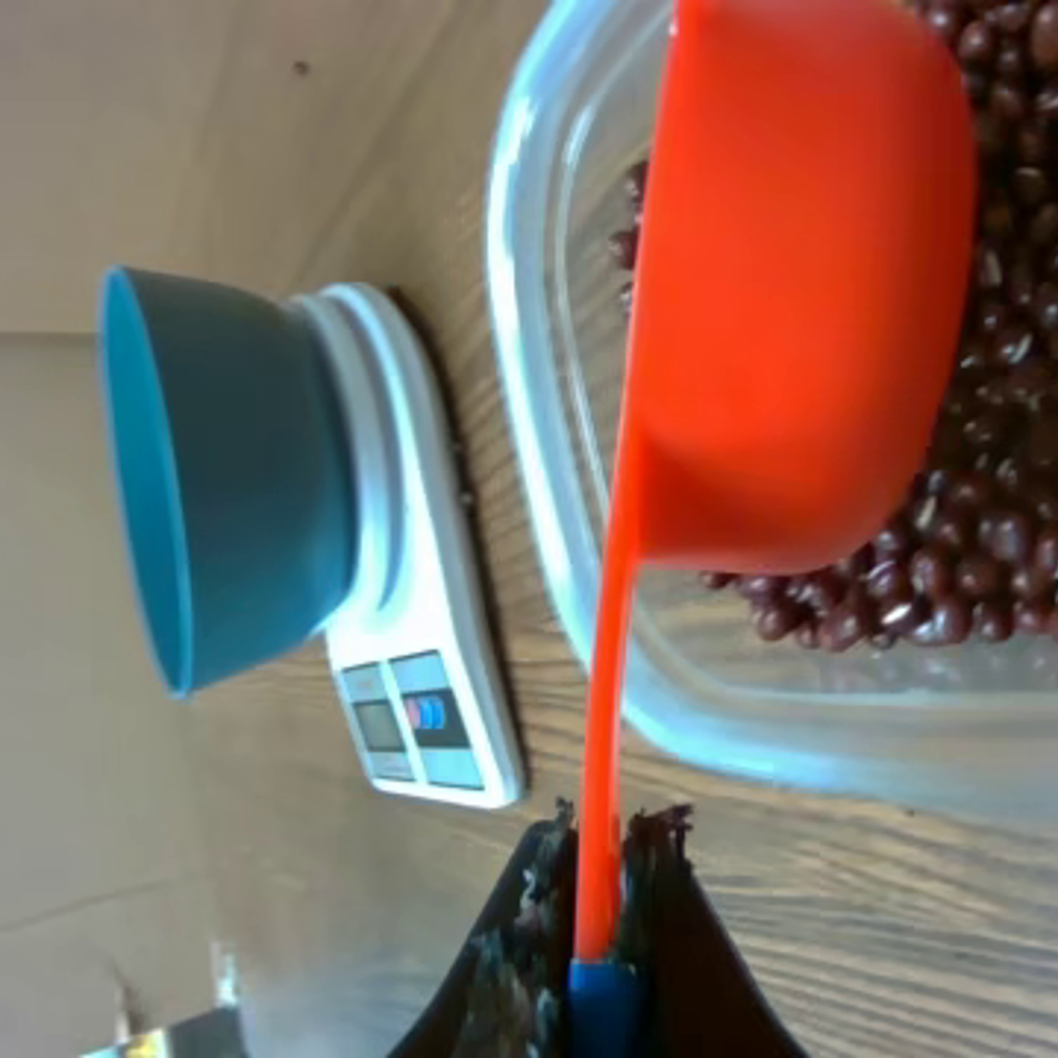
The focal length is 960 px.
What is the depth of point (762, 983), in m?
0.251
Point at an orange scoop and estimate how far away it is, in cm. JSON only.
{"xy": [812, 186], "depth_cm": 8.8}
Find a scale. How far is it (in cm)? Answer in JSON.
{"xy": [407, 630], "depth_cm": 37.5}
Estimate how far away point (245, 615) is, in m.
0.329
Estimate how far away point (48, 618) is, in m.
1.009
